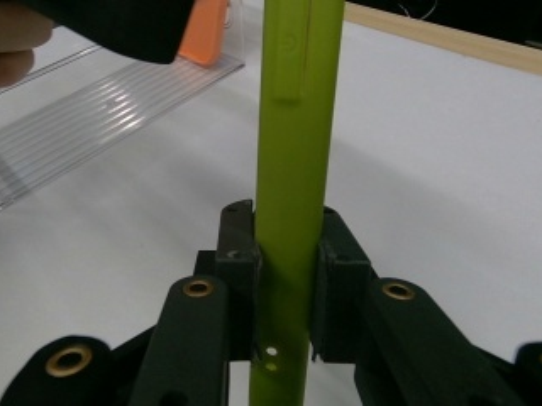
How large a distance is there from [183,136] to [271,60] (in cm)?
22.6

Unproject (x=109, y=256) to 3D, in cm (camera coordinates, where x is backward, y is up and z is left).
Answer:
(-21.3, -3.2, 9.7)

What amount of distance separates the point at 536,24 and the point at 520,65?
3.607 feet

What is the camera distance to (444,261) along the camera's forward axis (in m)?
0.21

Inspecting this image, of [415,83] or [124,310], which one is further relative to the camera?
[415,83]

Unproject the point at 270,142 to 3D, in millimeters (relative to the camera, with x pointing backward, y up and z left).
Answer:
(-75, 12, 0)

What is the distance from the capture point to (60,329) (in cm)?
18.3

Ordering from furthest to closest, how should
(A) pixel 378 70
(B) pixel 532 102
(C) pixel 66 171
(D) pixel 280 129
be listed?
1. (A) pixel 378 70
2. (B) pixel 532 102
3. (C) pixel 66 171
4. (D) pixel 280 129

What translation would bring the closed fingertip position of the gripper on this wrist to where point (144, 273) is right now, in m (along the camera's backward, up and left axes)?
(-0.092, -0.034, 0.071)

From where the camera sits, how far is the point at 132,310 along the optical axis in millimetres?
190

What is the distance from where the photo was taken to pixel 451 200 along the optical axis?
23.7 cm

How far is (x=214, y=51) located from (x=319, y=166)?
0.988 feet

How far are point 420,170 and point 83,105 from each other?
0.924 feet

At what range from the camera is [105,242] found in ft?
0.72

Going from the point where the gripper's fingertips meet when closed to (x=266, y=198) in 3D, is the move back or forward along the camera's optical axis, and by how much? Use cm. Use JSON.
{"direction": "back", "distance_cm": 3.4}

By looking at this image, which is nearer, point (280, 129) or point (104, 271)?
point (280, 129)

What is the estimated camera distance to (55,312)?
0.621ft

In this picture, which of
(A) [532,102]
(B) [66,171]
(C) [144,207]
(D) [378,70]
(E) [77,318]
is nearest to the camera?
(E) [77,318]

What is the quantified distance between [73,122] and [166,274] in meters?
0.18

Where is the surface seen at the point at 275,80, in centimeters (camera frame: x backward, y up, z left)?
(-7.1, 2.4, -0.1)

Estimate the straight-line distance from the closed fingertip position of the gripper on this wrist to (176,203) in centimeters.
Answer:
14.0

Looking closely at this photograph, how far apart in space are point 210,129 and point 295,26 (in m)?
0.23

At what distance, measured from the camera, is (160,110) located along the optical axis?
1.010ft

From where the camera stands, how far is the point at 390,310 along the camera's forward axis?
64 millimetres

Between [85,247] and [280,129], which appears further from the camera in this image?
[85,247]

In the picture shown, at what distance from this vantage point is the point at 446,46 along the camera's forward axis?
41.2cm

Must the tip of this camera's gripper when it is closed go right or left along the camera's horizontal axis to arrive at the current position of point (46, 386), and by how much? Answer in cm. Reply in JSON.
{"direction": "left", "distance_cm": 2.9}
